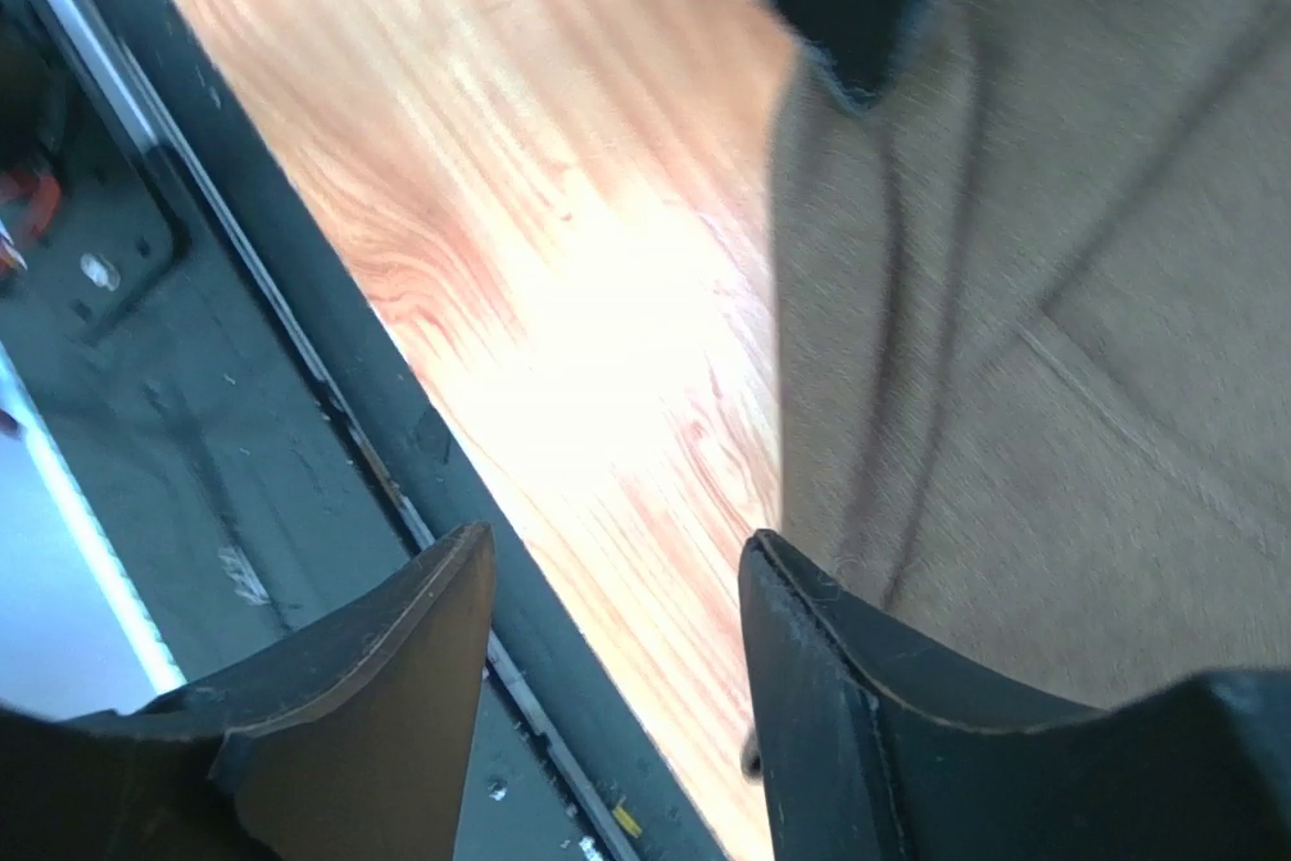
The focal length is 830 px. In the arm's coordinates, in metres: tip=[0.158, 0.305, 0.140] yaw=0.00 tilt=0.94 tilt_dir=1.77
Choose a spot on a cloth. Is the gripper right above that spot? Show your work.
Cloth: pixel (1114, 230)
Going straight down, the gripper lands at: (720, 513)
Error right in the image ≈ 0.117 m
Error up in the image ≈ 0.083 m
Image right, in the arm's axes = (cos(yaw), sin(yaw)) = (cos(0.00), sin(0.00)) = (1.000, 0.000)
Image up, in the arm's axes = (-sin(yaw), cos(yaw)) = (0.000, 1.000)
Move = error right · image right + error up · image up = 0.117 · (1.000, 0.000) + 0.083 · (0.000, 1.000) = (0.117, 0.083) m
Goal = tip + move = (0.158, 0.305) + (0.117, 0.083) = (0.275, 0.388) m
Length of the move = √(0.117² + 0.083²) = 0.143 m
Lined up (within 0.02 m)? 0.143 ≥ 0.02, so no
